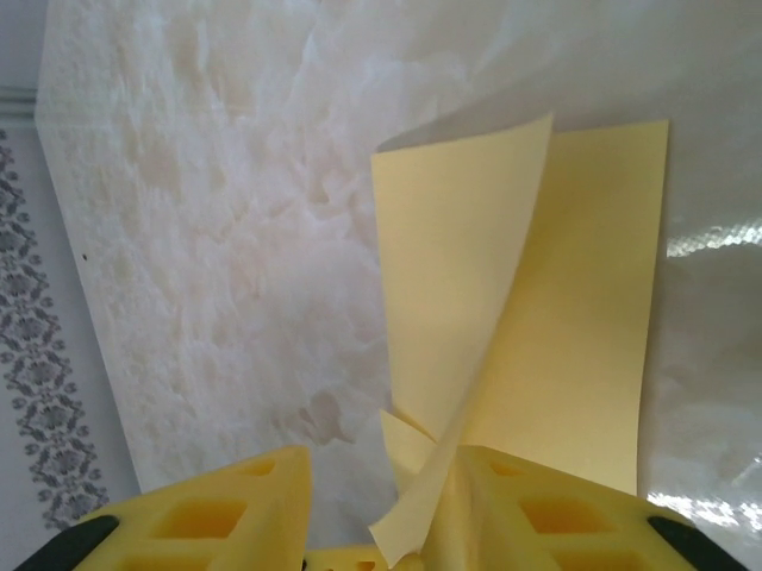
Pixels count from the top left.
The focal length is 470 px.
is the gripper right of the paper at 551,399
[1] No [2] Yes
[1] No
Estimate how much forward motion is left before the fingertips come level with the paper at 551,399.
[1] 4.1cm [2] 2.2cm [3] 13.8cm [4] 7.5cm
[1] 4.1cm
